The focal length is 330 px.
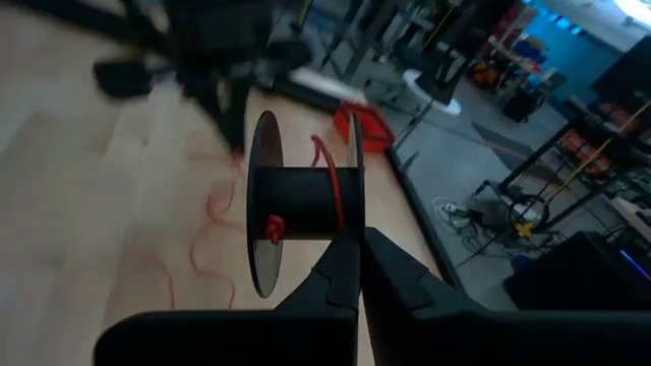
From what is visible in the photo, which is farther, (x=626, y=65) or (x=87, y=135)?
(x=626, y=65)

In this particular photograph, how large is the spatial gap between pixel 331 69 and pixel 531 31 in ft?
10.665

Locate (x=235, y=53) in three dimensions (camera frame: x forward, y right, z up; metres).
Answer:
(0.274, -0.077, 0.109)

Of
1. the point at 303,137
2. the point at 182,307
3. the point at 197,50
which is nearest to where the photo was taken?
the point at 197,50

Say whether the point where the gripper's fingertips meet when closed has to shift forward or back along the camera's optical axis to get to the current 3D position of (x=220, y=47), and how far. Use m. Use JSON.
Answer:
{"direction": "forward", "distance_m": 0.146}

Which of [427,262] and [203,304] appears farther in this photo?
[427,262]

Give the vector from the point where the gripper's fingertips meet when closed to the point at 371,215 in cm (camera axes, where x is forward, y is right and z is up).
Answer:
(47.8, 6.7, -3.5)

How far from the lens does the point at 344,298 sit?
6.1 cm

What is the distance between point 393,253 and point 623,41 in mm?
5367

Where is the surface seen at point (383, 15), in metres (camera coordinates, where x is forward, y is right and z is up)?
(2.722, 0.462, 1.400)

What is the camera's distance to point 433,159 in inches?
114.40

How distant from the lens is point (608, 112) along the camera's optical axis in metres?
2.158

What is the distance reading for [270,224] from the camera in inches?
4.46

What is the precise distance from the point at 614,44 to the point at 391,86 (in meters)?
2.838

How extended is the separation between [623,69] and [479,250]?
59.83 inches

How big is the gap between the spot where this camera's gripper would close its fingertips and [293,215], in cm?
2.5

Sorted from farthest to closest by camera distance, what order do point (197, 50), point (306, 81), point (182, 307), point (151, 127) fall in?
point (306, 81) → point (151, 127) → point (182, 307) → point (197, 50)

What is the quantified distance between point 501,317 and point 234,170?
0.490 metres

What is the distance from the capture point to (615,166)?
226.5cm

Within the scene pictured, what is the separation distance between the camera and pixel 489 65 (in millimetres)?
4920

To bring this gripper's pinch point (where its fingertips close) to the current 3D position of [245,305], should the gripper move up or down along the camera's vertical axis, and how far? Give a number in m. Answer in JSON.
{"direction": "down", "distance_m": 0.114}

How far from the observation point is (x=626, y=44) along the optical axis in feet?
12.575

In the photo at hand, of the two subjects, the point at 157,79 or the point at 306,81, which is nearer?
the point at 157,79

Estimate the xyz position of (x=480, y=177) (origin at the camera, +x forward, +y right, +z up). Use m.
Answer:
(3.152, 1.459, 0.069)

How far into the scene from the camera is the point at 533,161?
9.187 feet

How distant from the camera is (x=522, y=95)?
4629 mm

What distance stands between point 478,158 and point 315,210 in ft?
12.264
